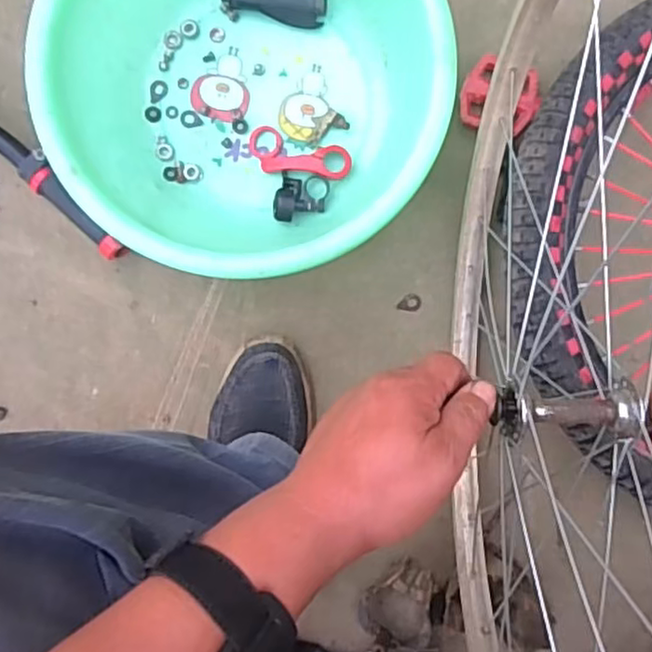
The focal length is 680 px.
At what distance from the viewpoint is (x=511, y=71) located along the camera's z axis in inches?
20.16

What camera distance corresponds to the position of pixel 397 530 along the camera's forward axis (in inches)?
12.79

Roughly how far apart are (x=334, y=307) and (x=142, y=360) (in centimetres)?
20.7

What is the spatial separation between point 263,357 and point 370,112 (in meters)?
0.27

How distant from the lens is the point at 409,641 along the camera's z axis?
0.68 m

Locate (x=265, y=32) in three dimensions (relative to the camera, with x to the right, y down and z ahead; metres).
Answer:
(-0.059, -0.298, 0.680)

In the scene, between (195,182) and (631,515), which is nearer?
(631,515)

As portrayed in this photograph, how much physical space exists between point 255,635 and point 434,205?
1.569 feet

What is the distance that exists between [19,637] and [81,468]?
134 mm

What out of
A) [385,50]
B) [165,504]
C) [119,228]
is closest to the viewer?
[165,504]

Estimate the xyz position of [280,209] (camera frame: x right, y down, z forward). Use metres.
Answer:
(-0.042, -0.115, 0.659)

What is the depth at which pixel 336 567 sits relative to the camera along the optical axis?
31.6 cm

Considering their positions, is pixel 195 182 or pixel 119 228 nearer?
pixel 119 228

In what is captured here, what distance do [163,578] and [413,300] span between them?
43.7 cm

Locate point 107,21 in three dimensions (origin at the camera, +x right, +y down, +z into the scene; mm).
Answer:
(-197, -277, 622)

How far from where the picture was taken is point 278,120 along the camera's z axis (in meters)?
0.69

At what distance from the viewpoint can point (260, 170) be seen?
0.69 m

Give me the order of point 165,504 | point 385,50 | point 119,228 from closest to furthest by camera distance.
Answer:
point 165,504 < point 119,228 < point 385,50

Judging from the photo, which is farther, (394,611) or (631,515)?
(394,611)

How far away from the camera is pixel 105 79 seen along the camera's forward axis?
646mm

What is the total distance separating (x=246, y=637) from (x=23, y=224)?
575mm

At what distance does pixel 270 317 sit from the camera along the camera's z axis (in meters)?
0.70

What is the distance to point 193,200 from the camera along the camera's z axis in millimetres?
690
